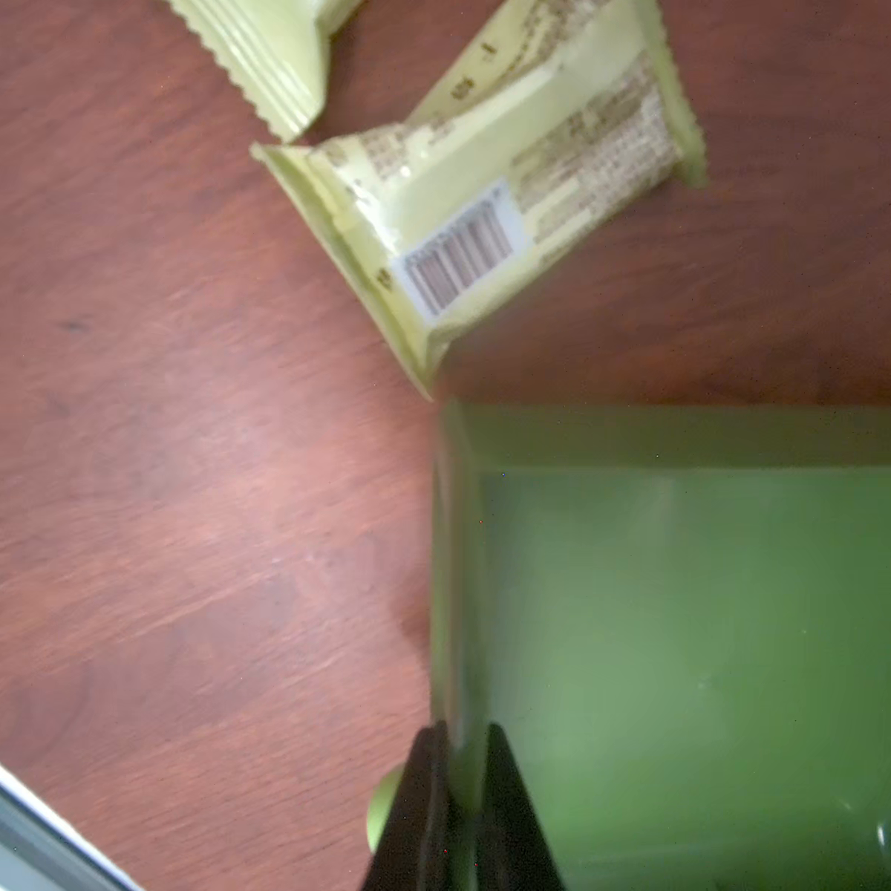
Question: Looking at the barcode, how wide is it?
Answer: Roughly 1.3 centimetres

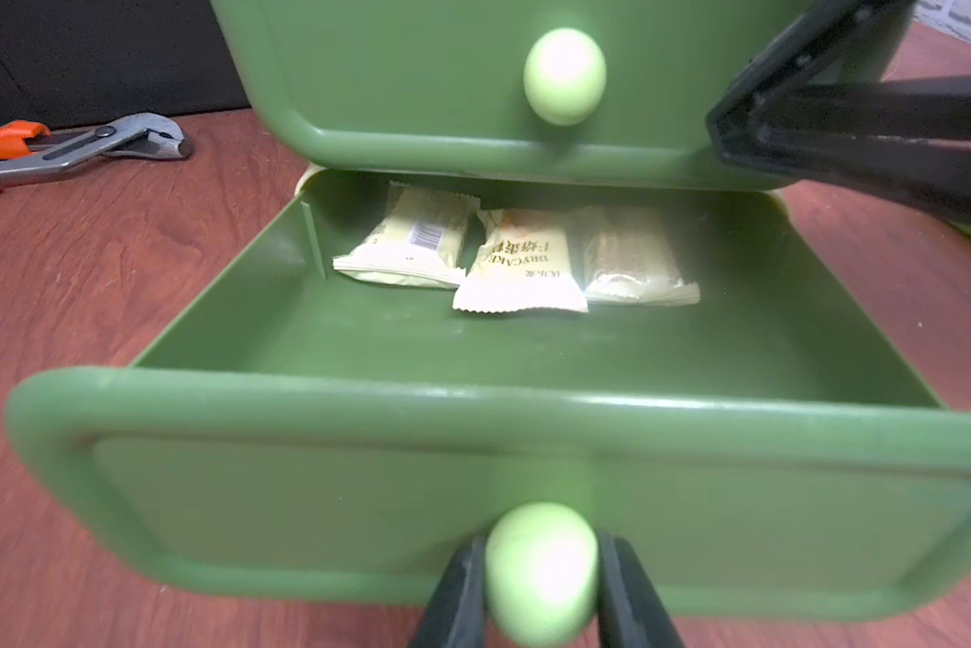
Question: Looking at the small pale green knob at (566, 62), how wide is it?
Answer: Roughly 2.3 centimetres

